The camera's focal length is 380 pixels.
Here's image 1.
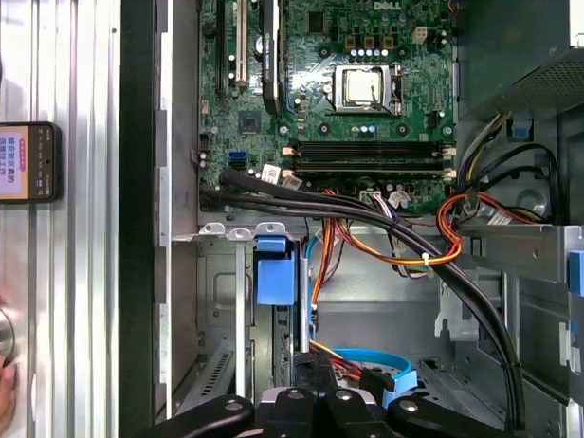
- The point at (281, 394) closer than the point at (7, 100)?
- Yes.
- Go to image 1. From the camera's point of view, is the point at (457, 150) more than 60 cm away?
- No.
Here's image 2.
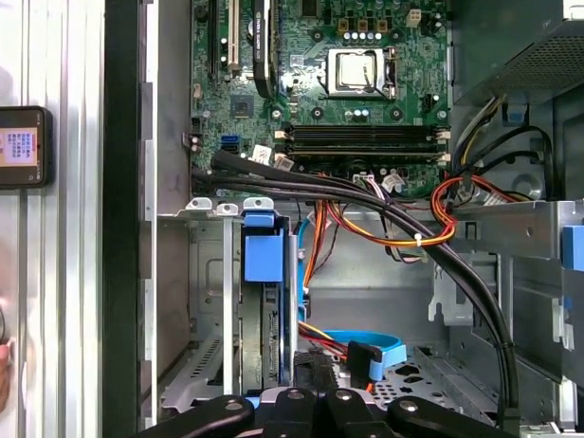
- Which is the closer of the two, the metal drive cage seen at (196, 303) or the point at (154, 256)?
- The point at (154, 256).
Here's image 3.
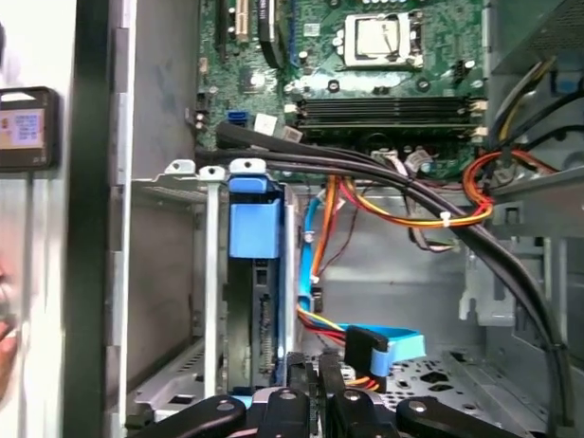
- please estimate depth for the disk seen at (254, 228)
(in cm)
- 18.0 cm.
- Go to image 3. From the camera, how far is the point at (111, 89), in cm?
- 17.5 cm.
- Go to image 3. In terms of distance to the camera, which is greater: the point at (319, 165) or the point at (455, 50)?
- The point at (455, 50).
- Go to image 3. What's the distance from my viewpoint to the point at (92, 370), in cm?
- 16.8 cm.
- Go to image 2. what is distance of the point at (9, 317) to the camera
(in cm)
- 37.1 cm.
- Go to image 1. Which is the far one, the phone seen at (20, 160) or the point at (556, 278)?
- The phone seen at (20, 160).
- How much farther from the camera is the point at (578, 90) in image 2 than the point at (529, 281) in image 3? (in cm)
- 13.2 cm.
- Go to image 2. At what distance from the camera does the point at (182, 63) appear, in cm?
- 34.0 cm.
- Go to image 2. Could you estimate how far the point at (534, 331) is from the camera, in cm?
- 24.5 cm.
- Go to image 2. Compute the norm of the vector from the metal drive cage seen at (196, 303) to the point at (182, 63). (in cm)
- 22.6 cm.
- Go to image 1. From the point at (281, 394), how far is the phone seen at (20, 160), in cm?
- 38.1 cm.
